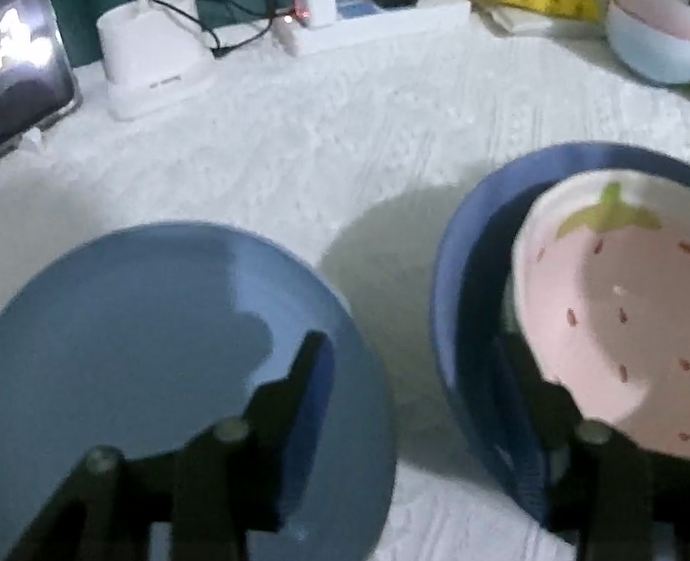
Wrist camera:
Q: How far off is the spot at pixel (620, 136) from whoever took this picture?
A: about 28.8 cm
Q: How far off is the spot at pixel (49, 298) from whoever took this picture?
A: about 20.5 cm
Q: How far off is the spot at pixel (668, 426) from whoever took this picture?
A: about 13.6 cm
Q: How far off is the spot at pixel (214, 442) from whoever took this picture?
A: about 8.0 cm
Q: How far off is the spot at pixel (504, 360) from whoever took this picture?
A: about 10.3 cm
Q: How far off is the spot at pixel (311, 192) from whoever took this picture?
A: about 26.9 cm
Q: Camera-to-spot at pixel (350, 296) range?
A: about 22.5 cm
Q: How far from the spot at pixel (214, 442) is the spot at pixel (620, 136)?
A: about 34.1 cm
